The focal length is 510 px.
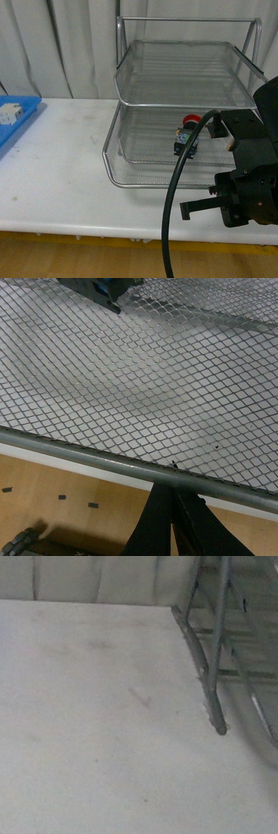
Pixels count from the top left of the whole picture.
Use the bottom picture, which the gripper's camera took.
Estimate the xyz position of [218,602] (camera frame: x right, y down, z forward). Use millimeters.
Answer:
(82, -98, 554)

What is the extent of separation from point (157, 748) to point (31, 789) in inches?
5.17

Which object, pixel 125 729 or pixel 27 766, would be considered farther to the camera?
pixel 125 729

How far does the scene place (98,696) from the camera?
56.6cm

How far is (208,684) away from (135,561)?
0.710ft

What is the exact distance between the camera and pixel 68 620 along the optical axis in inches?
27.55

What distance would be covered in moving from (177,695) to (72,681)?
0.118 meters

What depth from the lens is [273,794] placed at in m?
0.481

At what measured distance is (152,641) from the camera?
0.679 metres

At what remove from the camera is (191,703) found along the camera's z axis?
0.575 meters

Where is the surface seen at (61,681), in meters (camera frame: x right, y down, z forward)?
(-0.089, -0.014, 0.576)

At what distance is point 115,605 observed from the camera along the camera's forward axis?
0.753 m

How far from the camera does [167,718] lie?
54.9 centimetres

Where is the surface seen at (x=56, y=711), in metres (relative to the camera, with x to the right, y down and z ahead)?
(-0.086, 0.017, 0.532)

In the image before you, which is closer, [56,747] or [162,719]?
[56,747]

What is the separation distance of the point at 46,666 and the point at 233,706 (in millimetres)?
214

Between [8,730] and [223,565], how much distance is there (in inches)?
10.84

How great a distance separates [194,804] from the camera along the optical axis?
457 millimetres

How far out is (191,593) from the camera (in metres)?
0.719

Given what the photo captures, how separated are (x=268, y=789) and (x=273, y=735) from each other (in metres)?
0.051
